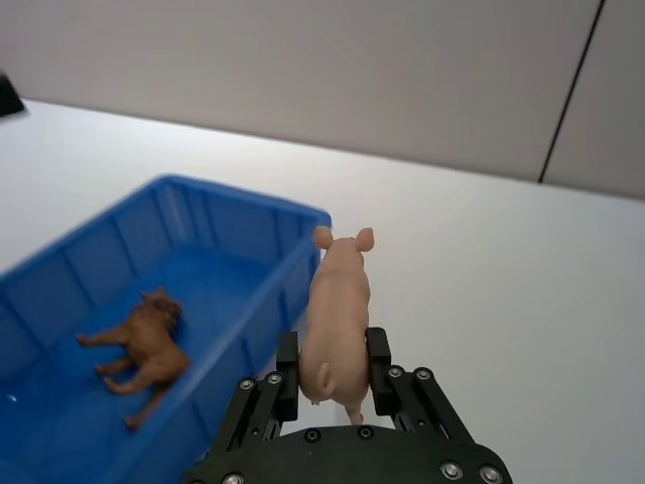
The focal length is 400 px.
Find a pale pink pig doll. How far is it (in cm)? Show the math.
Pixel: (338, 308)
Endpoints: (306, 323), (368, 326)
Apparent size = √((368 - 306)² + (326 - 323)²) = 62 px
True size ≈ 2.7 cm
Depth = focal length · true size / apparent size = 400 · 2.7 / 62 = 17.4 cm
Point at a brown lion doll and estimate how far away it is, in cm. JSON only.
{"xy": [142, 348], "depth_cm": 26.8}
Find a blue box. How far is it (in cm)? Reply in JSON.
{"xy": [60, 273], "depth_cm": 29.7}
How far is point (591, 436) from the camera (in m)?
0.245
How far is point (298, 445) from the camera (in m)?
0.108
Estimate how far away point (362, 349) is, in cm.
16.1
